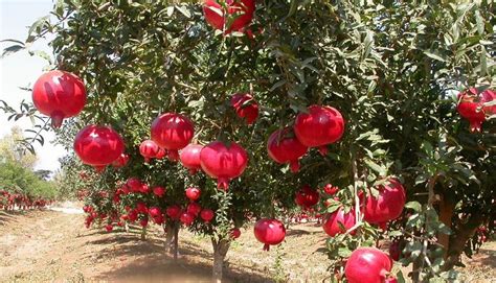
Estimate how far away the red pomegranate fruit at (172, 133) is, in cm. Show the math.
Endpoints: (184, 116), (160, 147)
Real size ≈ 13.4 cm
Apparent size = √((184 − 160)² + (147 − 116)²) = 39 px
Focal length ≈ 490 px
Depth = focal length × real size / apparent size = 490 × 13.4 / 39 = 168.4 cm
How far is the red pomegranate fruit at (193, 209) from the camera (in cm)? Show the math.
Endpoints: (187, 205), (199, 212)
Real size ≈ 21.0 cm
Apparent size = √((199 − 187)² + (212 − 205)²) = 14 px
Depth = focal length × real size / apparent size = 490 × 21.0 / 14 = 735.0 cm
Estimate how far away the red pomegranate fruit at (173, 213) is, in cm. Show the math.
Endpoints: (165, 212), (181, 212)
Real size ≈ 28.9 cm
Apparent size = 181 − 165 = 16 px
Depth = focal length × real size / apparent size = 490 × 28.9 / 16 = 885.1 cm
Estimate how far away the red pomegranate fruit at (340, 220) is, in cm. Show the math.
Endpoints: (323, 230), (354, 212)
Real size ≈ 11.8 cm
Apparent size = √((354 − 323)² + (230 − 212)²) = 36 px
Depth = focal length × real size / apparent size = 490 × 11.8 / 36 = 160.6 cm
